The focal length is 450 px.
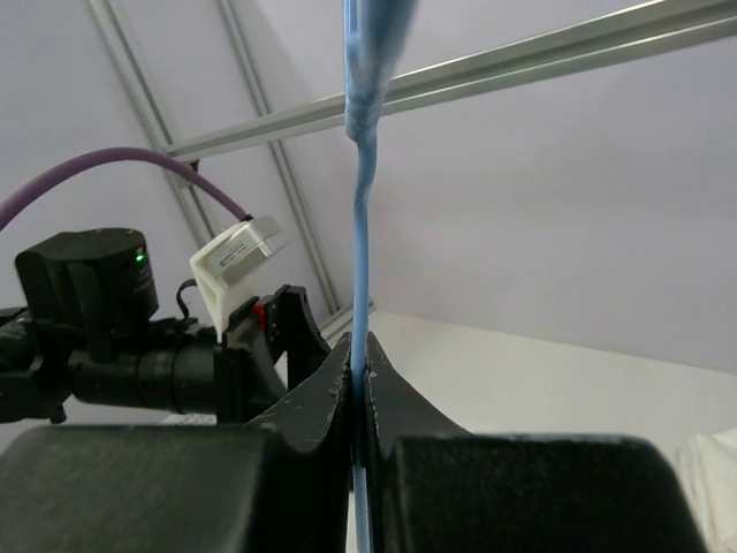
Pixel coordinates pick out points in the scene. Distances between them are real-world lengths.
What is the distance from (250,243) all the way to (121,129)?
2.070 feet

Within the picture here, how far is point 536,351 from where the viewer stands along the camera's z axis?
79.8 centimetres

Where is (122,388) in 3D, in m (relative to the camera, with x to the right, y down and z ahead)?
(-0.157, 0.069, 0.285)

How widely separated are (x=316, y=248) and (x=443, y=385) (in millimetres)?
486

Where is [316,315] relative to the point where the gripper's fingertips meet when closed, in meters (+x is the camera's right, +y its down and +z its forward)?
(-0.129, 0.068, 1.003)

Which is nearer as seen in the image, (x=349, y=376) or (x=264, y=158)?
(x=349, y=376)

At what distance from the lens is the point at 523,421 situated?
2.180ft

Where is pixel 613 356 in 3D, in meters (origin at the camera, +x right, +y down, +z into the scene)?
(0.401, 0.125, 0.733)

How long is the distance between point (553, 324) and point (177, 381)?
678 millimetres

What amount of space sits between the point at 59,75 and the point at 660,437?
3.236 feet

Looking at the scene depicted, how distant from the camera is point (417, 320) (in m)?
1.002

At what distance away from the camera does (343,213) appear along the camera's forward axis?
996 mm

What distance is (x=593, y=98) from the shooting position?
0.574 m

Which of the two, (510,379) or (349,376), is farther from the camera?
(510,379)

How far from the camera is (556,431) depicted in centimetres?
63.0

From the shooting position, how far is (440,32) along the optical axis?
0.638 meters

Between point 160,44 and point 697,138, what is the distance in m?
0.822

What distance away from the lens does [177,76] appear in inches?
31.50

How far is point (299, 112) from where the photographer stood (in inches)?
19.52

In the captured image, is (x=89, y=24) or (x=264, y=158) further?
(x=264, y=158)

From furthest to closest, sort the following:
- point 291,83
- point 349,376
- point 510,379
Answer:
point 291,83 > point 510,379 > point 349,376

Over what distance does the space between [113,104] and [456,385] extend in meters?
0.738

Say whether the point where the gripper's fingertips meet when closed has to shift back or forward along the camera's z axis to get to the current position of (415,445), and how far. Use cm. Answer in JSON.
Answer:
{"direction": "back", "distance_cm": 11.6}

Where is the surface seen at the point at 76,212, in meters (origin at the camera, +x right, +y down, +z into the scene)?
(-0.470, -0.109, 0.719)

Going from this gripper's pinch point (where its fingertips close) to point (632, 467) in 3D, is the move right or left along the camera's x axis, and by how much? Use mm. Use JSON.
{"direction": "right", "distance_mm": 22}

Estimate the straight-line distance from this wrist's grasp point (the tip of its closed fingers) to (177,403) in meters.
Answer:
0.188

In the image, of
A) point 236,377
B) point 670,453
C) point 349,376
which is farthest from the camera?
point 670,453
